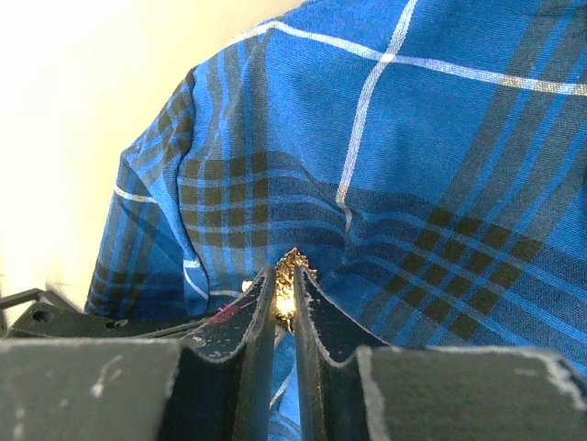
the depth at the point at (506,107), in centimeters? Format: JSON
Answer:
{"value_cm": 10.4}
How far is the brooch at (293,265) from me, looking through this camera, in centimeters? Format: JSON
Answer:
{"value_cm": 14.5}
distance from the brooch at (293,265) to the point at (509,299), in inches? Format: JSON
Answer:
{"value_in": 3.0}
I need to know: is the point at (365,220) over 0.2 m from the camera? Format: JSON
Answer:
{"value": false}
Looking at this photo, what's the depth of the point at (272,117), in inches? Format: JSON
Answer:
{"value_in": 4.6}
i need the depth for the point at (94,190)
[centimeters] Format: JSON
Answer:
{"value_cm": 26.5}
